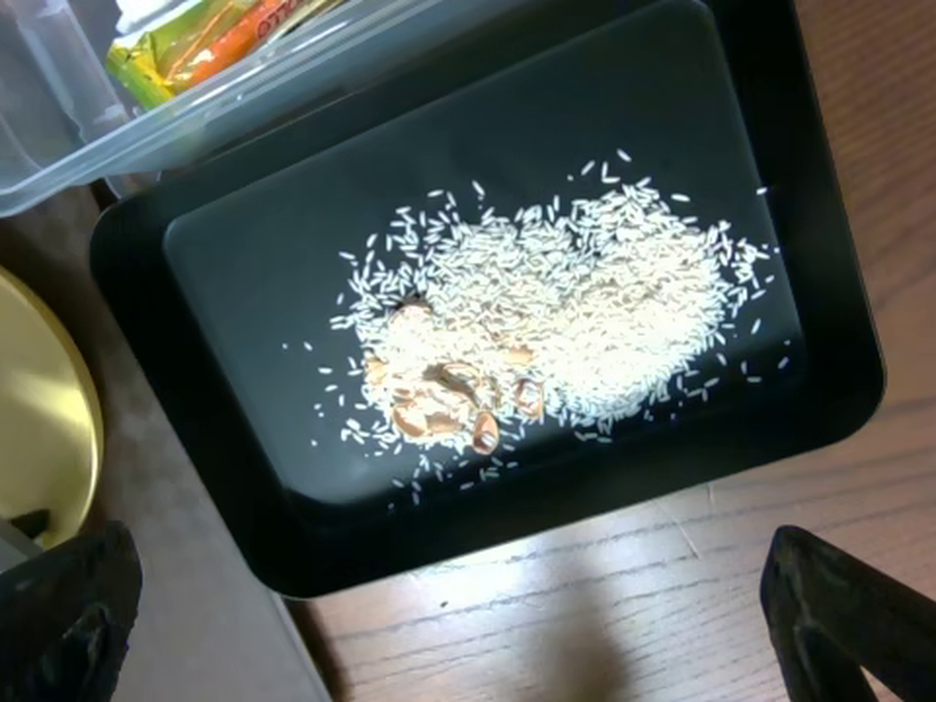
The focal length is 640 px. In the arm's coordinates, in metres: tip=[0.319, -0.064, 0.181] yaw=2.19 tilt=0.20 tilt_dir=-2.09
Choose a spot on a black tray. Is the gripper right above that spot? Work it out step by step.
Black tray: pixel (667, 78)
Where the gripper would land: (481, 323)
Error right in the picture ≈ 0.070 m
Error up in the picture ≈ 0.100 m
Picture right, in the arm's axes = (cos(yaw), sin(yaw)) = (cos(2.19), sin(2.19)) = (-0.580, 0.814)
Picture up, in the arm's axes = (-sin(yaw), cos(yaw)) = (-0.814, -0.580)
Move = error right × picture right + error up × picture up = 0.070 × (-0.580, 0.814) + 0.100 × (-0.814, -0.580) = (-0.122, -0.001) m
Goal = tip + move = (0.319, -0.064) + (-0.122, -0.001) = (0.197, -0.065) m
Distance to move = √((-0.122)² + (-0.001)²) = 0.122 m
Lined up (within 0.02 m)? 0.122 ≥ 0.02, so no
